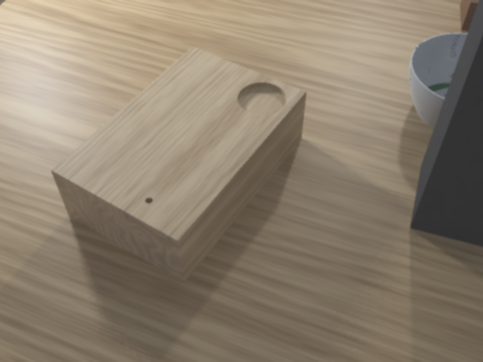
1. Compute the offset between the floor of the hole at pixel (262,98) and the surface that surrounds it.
Approx. 0.6 cm
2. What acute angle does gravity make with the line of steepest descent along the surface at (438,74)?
Approx. 25 degrees
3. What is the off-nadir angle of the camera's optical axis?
Approx. 40 degrees
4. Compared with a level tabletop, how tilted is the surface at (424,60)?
Approx. 75 degrees
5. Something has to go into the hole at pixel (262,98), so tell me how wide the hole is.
Approx. 4.9 cm
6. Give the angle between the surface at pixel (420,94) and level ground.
Approx. 79 degrees
